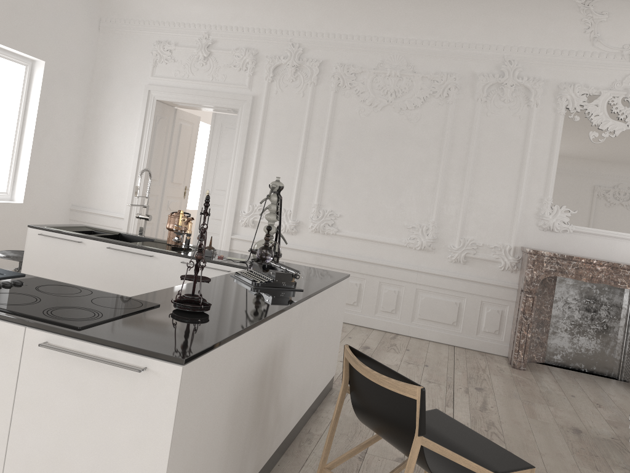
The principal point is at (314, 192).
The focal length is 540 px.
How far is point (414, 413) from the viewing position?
84.7 inches

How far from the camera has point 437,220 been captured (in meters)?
6.31

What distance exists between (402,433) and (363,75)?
501 centimetres

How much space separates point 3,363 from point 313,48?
5.61m

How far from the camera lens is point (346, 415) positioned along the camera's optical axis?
12.1 ft

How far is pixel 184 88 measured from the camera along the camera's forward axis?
7.16 m

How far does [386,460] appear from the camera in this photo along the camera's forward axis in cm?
312

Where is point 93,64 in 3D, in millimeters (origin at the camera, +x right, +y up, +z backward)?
(-3084, 1778, -7563)

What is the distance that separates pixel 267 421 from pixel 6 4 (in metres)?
5.70

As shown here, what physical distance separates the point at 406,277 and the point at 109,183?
4.19m

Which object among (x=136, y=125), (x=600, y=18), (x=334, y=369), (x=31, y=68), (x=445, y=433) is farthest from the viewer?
(x=136, y=125)

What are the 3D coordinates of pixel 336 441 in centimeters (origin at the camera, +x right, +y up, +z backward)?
(13, -149, -328)

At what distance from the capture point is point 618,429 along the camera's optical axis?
13.9 feet

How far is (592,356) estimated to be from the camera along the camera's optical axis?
19.5 feet

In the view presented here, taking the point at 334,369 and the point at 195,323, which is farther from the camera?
the point at 334,369

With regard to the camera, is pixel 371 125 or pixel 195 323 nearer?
pixel 195 323

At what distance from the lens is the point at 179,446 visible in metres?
1.70

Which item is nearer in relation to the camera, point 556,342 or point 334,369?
point 334,369

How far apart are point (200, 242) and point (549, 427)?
10.4 feet

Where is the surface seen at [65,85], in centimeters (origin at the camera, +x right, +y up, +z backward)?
(-326, 141, -711)

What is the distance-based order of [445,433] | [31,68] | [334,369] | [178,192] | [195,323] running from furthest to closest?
[178,192] > [31,68] > [334,369] > [445,433] > [195,323]

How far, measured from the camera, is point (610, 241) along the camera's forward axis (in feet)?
19.2

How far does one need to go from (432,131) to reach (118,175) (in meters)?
4.21
